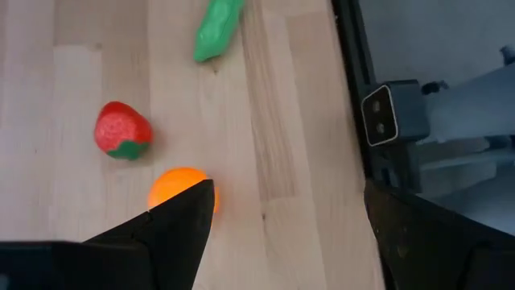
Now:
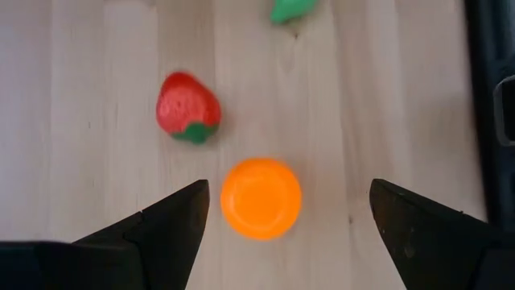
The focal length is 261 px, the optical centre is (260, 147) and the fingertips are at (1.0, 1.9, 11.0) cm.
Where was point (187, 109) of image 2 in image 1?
[119, 130]
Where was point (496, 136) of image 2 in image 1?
[366, 139]
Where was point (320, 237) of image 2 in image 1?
[239, 232]
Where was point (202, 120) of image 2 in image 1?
[132, 138]
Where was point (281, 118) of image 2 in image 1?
[204, 137]
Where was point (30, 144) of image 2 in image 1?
out of view
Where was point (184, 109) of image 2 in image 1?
[117, 131]
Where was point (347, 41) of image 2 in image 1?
[255, 75]
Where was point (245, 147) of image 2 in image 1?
[174, 161]
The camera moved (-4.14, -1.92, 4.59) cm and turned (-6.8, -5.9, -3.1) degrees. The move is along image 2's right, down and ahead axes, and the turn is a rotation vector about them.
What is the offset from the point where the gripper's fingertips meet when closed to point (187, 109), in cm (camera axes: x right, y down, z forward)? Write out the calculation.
Match in image 1: (119, 130)
Lens distortion: small
Corrected for the turn = (119, 130) rotated by (6.8, 5.9, 3.1) degrees = (152, 93)
Parallax in x = 152 - 187 = -35 px
Pixels from centre = 152 - 260 = -108 px
Depth = (focal length × move right - pixels from centre × move ahead) / parallax = (261 × (-4.14) - (-108) × 4.59) / (-35) = (-1080.54 - (-495.72)) / (-35) = -584.82 / (-35) = 16.7 cm
Right of the camera = (x - centre x) × depth / focal length = (187 - 260) × 16.7 / 261 = -4.7 cm
Down from the camera = (y - centre y) × depth / focal length = (109 - 147) × 16.7 / 261 = -2.4 cm
Offset = (right, down, depth) - fingertips = (-4.7, -2.4, 16.7) - (1.0, 1.9, 11.0) = (-5.7, -4.3, 5.7) cm
Between the fingers? no
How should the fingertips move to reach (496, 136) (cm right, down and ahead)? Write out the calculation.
Match in image 1: (366, 139)
Lens distortion: small
Corrected for the turn = (366, 139) rotated by (6.8, 5.9, 3.1) degrees = (401, 113)
Parallax in x = 401 - 496 = -95 px
Pixels from centre = 401 - 260 = 141 px
Depth = (focal length × move right - pixels from centre × move ahead) / parallax = (261 × (-4.14) - 141 × 4.59) / (-95) = (-1080.54 - 647.19) / (-95) = -1727.73 / (-95) = 18.2 cm
Right of the camera ≈ 16.7 cm
Down from the camera ≈ -0.8 cm
Offset = (right, down, depth) - fingertips = (16.7, -0.8, 18.2) - (1.0, 1.9, 11.0) = (15.7, -2.7, 7.2) cm
Between the fingers? no
